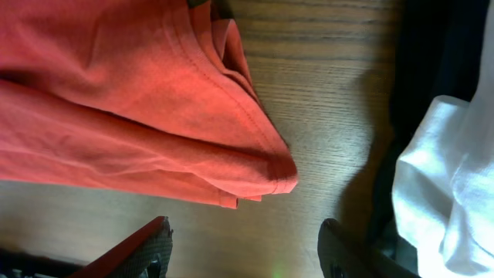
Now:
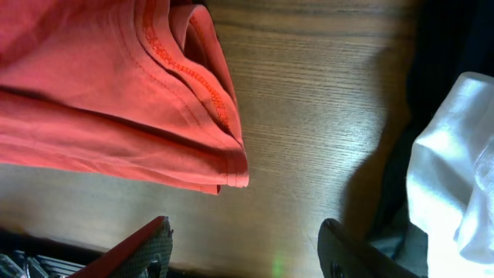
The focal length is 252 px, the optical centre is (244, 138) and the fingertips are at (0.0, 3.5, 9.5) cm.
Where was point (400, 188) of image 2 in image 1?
[388, 203]
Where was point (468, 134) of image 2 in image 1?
[444, 153]
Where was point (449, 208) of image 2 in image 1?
[432, 222]
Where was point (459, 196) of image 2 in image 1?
[441, 210]
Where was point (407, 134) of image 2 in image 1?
[393, 150]
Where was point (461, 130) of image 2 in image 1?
[438, 149]
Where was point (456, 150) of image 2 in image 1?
[435, 167]
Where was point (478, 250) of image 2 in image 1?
[462, 262]
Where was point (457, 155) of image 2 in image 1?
[436, 172]
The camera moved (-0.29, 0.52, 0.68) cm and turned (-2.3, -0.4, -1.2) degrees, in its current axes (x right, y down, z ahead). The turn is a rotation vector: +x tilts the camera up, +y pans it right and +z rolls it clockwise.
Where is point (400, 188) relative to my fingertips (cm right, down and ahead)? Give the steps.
Match in image 1: (388, 203)
Lens distortion: small
Corrected for the turn = (388, 203) rotated by (2.3, 0.4, 1.2) degrees = (388, 196)
Disparity in x = 388 - 400 = -12 px
Pixels from centre = 388 - 244 = 144 px
Depth = (focal length * move right - pixels from centre * move ahead) / disparity = (252 * (-0.29) - 144 * 0.68) / (-12) = (-73.08 - 97.92) / (-12) = -171 / (-12) = 14.2 cm
Right of the camera = (x - centre x) * depth / focal length = (400 - 244) * 14.2 / 252 = 8.8 cm
Down from the camera = (y - centre y) * depth / focal length = (188 - 138) * 14.2 / 252 = 2.8 cm
Offset = (right, down, depth) - fingertips = (8.8, 2.8, 14.2) - (0.0, 3.5, 9.5) = (8.8, -0.7, 4.7) cm
If I closed now, would that point be between the fingertips? no
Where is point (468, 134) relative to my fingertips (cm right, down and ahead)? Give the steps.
Match in image 1: (444, 153)
Lens distortion: small
Corrected for the turn = (444, 153) rotated by (2.3, 0.4, 1.2) degrees = (446, 147)
Disparity in x = 446 - 468 = -22 px
Pixels from centre = 446 - 244 = 202 px
Depth = (focal length * move right - pixels from centre * move ahead) / disparity = (252 * (-0.29) - 202 * 0.68) / (-22) = (-73.08 - 137.36) / (-22) = -210.44 / (-22) = 9.6 cm
Right of the camera = (x - centre x) * depth / focal length = (468 - 244) * 9.6 / 252 = 8.5 cm
Down from the camera = (y - centre y) * depth / focal length = (134 - 138) * 9.6 / 252 = -0.2 cm
Offset = (right, down, depth) - fingertips = (8.5, -0.2, 9.6) - (0.0, 3.5, 9.5) = (8.5, -3.7, 0.1) cm
If I closed now, would that point be between the fingertips? no
